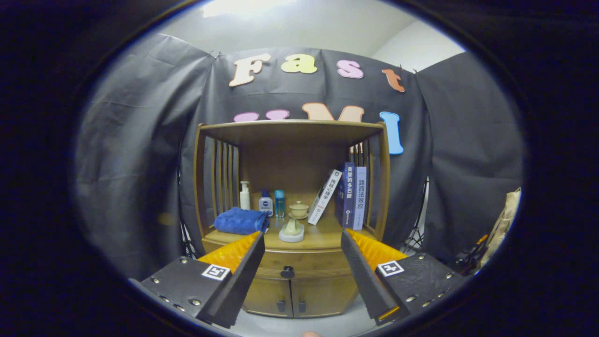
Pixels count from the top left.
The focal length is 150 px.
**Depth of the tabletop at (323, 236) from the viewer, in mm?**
448

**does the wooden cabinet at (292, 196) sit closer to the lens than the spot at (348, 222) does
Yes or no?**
no

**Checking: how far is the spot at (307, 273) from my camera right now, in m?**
0.35

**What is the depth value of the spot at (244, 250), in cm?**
10

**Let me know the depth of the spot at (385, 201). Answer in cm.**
38

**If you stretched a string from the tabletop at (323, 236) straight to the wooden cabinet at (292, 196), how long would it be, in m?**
0.31

